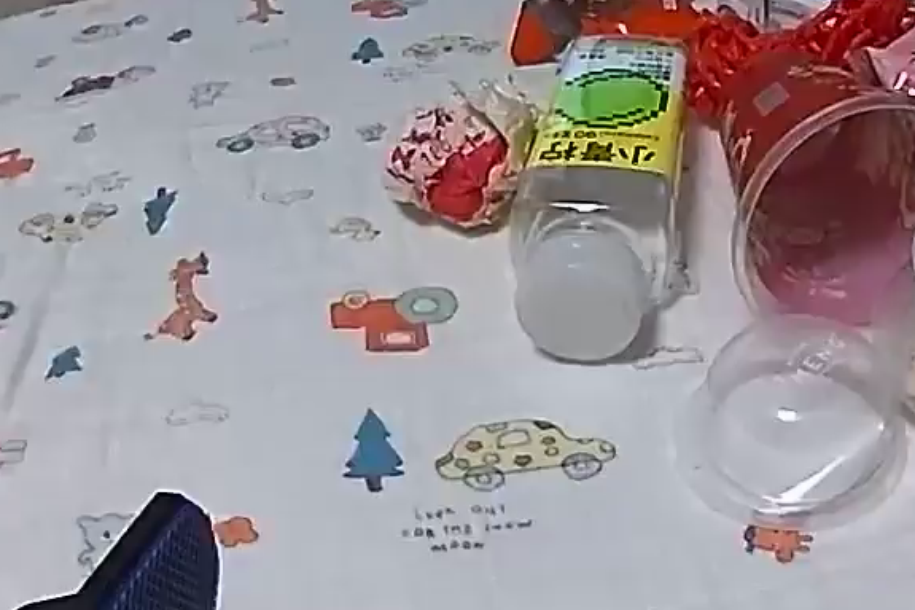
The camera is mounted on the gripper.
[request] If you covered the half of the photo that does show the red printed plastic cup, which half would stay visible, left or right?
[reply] left
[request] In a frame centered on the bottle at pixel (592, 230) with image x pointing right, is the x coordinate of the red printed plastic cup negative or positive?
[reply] positive
